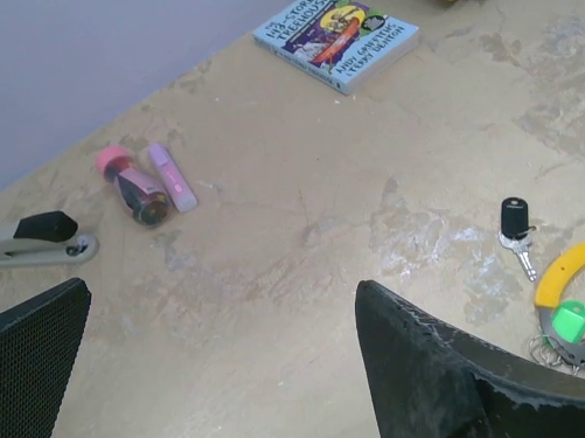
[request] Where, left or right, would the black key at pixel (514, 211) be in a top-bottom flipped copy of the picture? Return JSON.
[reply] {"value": "right"}
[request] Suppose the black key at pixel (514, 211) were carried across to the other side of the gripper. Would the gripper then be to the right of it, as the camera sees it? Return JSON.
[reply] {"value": "yes"}
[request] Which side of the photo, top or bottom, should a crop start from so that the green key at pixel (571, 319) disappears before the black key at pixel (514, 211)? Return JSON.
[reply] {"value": "bottom"}
